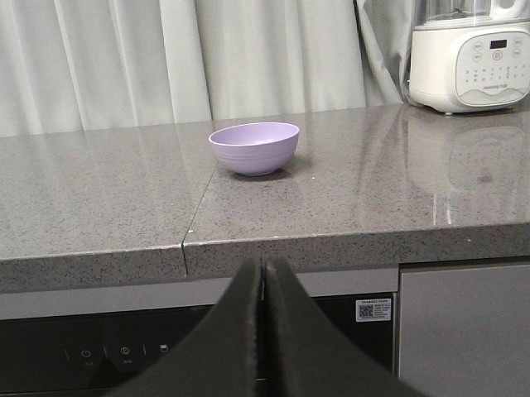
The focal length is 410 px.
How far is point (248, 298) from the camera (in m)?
0.092
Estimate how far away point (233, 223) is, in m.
0.458
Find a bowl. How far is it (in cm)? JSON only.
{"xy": [254, 149], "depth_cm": 54.5}
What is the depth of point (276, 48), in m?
0.972
